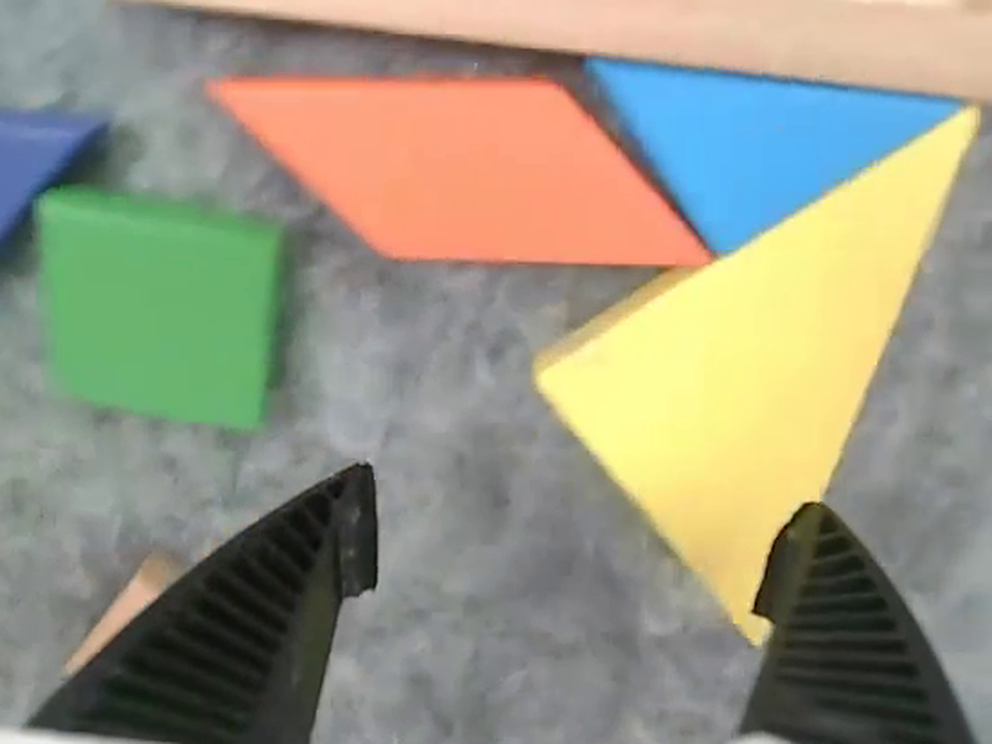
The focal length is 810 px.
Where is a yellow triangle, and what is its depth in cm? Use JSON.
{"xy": [759, 383], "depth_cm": 12.8}
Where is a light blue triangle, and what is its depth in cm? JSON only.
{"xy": [759, 141], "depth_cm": 11.3}
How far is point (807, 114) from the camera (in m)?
0.111
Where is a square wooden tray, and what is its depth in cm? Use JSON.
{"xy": [561, 8], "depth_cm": 10.9}
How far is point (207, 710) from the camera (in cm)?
8.1
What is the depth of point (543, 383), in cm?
13.0
